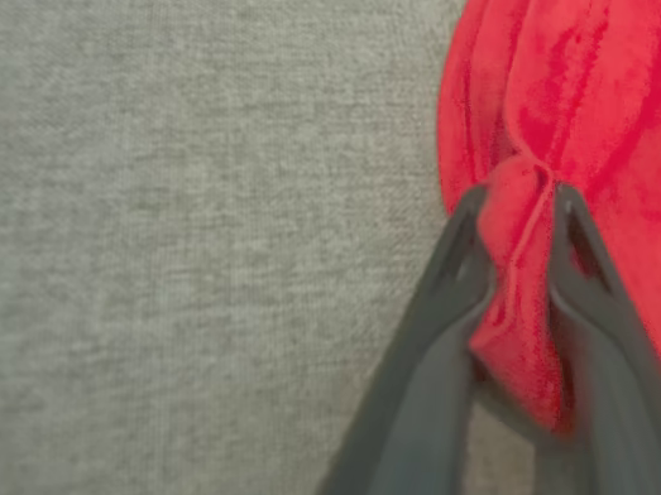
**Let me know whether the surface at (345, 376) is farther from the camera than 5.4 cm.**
yep

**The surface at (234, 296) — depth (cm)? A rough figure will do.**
9 cm

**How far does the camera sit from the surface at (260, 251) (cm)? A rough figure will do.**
10 cm

